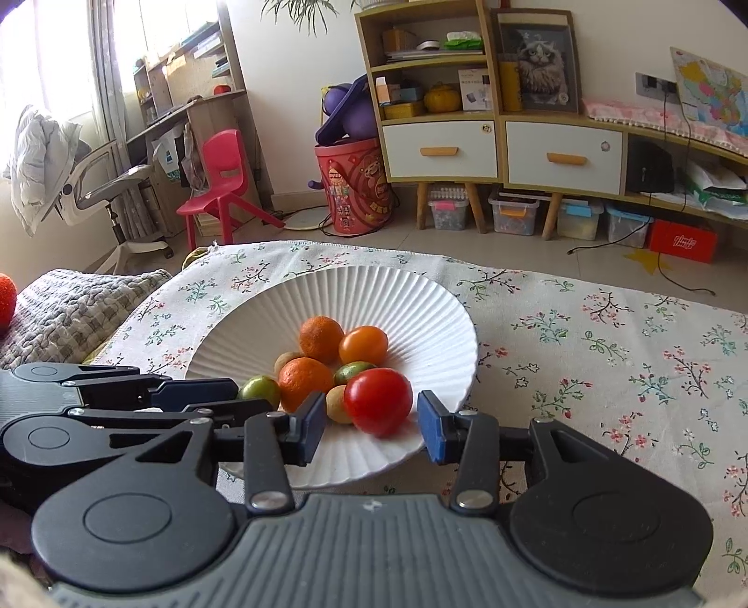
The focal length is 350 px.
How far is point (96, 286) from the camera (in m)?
0.413
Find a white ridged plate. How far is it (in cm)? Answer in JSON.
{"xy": [412, 300], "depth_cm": 27.8}
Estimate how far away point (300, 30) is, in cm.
107.8
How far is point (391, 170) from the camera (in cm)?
109.4
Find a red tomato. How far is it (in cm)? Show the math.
Location: (377, 401)
Opposite edges: (362, 430), (392, 369)
Size in the image = sqrt((392 - 362)^2 + (430 - 369)^2) = 68 px
Actual size ≈ 3.5 cm
Distance = focal length * actual size / size in the image = 350 * 3.5 / 68 = 18.0 cm
